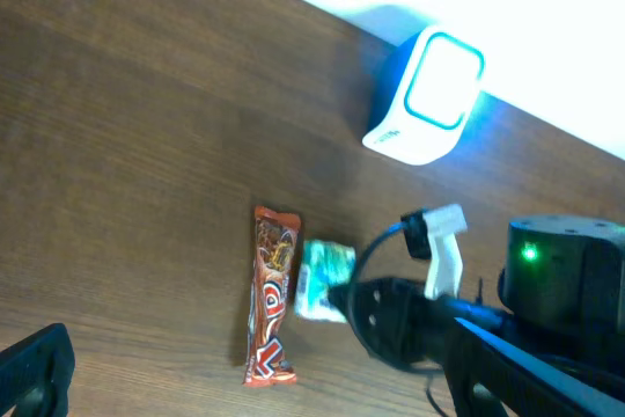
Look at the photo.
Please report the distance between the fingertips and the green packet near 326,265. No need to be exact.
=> 29 cm.
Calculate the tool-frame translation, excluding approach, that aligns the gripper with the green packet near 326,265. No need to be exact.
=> 7 cm to the right and 15 cm down.
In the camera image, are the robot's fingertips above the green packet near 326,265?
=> No.
